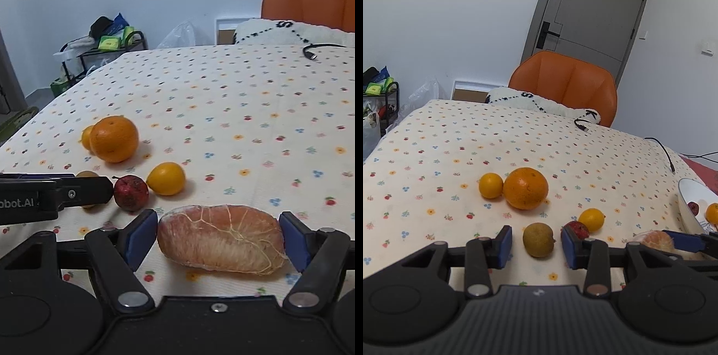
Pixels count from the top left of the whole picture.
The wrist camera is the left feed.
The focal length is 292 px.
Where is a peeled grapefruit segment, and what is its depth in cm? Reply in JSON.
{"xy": [222, 239], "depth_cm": 12.5}
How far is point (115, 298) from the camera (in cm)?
5.5
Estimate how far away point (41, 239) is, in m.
0.078
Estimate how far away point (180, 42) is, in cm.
153.2
